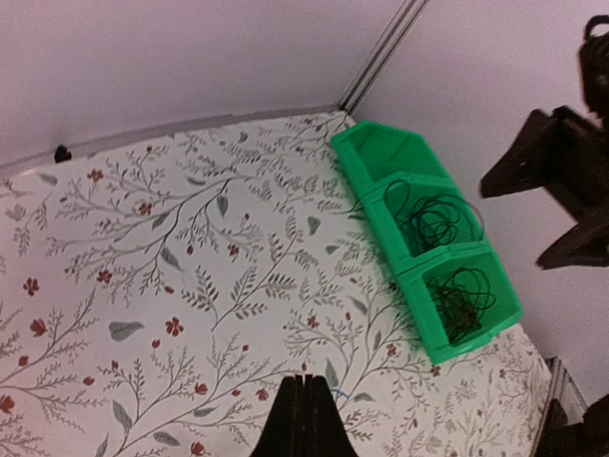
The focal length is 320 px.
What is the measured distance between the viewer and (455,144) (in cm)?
56.6

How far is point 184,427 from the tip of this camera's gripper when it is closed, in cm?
19.5

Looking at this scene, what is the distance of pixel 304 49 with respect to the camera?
1.553ft

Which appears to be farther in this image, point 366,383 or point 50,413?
point 366,383

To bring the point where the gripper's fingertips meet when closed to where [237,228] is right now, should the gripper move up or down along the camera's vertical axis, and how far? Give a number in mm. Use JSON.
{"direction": "up", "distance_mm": 47}

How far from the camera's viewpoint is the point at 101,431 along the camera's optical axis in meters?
0.185

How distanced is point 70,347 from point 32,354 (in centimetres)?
3.7

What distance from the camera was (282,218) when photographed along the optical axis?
1.307ft

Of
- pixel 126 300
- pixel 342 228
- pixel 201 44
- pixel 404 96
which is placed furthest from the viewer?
pixel 404 96

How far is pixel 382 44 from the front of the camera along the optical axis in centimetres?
56.9

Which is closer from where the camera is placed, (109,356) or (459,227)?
(109,356)

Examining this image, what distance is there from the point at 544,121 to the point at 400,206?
30.2 cm

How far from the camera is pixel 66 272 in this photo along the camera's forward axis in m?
0.243

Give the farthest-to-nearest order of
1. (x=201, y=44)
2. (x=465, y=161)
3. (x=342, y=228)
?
(x=465, y=161) > (x=342, y=228) > (x=201, y=44)

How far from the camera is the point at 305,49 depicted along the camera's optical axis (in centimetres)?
47.7

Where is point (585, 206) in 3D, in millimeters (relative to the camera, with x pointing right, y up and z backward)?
(209, 13, -176)

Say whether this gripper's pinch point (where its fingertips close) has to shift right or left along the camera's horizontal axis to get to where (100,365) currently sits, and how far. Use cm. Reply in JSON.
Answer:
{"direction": "left", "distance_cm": 16.7}

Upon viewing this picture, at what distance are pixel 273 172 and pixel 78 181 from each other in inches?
9.93

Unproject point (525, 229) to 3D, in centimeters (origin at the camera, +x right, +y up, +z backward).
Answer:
(42.1, -1.0, -51.2)

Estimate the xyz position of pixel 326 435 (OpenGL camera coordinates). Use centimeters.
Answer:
(0.6, -4.7, -6.2)

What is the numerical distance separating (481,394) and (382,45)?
2.096ft

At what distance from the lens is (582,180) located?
0.175 metres

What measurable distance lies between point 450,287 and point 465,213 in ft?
0.396

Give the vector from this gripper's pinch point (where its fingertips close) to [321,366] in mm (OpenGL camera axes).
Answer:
(19, -91, -212)

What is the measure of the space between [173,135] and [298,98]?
277 millimetres

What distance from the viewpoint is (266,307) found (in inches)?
12.55

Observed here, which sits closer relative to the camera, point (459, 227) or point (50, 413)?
point (50, 413)
